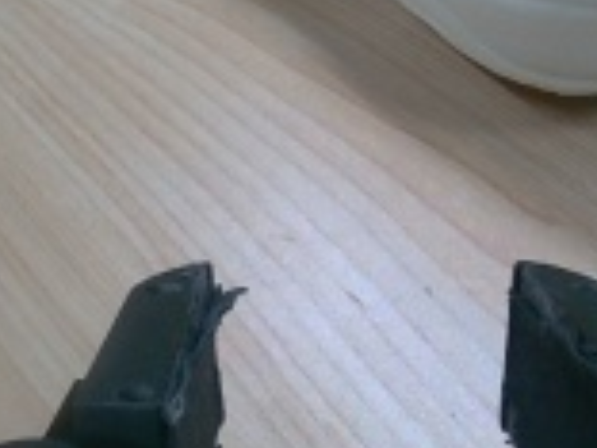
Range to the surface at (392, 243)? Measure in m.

about 0.203 m

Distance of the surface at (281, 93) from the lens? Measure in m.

about 0.237 m

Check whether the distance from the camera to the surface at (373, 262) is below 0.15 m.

no

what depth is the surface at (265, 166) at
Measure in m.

about 0.223 m

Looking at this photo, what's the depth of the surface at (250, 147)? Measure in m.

about 0.228 m

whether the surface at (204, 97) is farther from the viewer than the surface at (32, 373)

yes

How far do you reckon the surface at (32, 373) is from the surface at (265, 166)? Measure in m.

about 0.079 m

